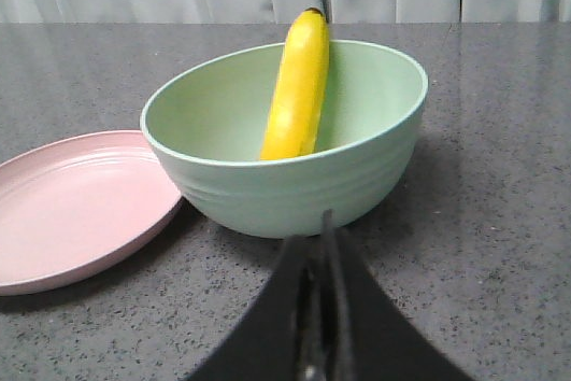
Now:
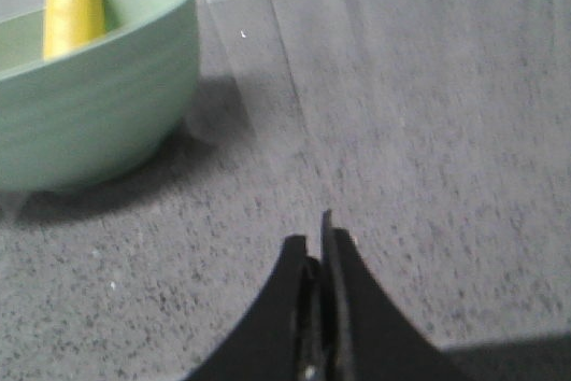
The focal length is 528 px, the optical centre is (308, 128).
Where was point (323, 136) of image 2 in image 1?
[521, 254]
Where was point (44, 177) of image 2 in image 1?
[270, 231]
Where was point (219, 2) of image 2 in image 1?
[408, 23]
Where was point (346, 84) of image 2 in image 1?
[548, 190]
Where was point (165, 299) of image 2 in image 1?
out of view
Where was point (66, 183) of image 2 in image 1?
[282, 236]
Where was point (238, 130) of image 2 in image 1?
[431, 212]
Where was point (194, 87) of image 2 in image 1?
[403, 169]
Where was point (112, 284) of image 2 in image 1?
hidden
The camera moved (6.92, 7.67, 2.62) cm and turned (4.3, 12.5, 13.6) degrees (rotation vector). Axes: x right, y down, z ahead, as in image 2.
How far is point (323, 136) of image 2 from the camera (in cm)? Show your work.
In image 1: (521, 254)
Lens distortion: small
Corrected for the turn = (521, 254) rotated by (-4.3, -12.5, -13.6) degrees = (426, 248)
Parallax in y = 248 - 136 = 112 px
Pixels from centre = 248 - 128 = 120 px
Depth = (focal length * move down - pixels from centre * move ahead) / parallax = (528 * 7.67 - 120 * 2.62) / 112 = (4049.76 - 314.4) / 112 = 3735.36 / 112 = 33.4 cm
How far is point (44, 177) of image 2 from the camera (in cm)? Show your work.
In image 1: (270, 231)
Lens distortion: small
Corrected for the turn = (270, 231) rotated by (-4.3, -12.5, -13.6) degrees = (182, 298)
Parallax in x = 182 - 44 = 138 px
Pixels from centre = 182 - 308 = -126 px
Depth = (focal length * move right - pixels from centre * move ahead) / parallax = (528 * 6.92 - (-126) * 2.62) / 138 = (3653.76 - (-330.12)) / 138 = 3983.88 / 138 = 28.9 cm
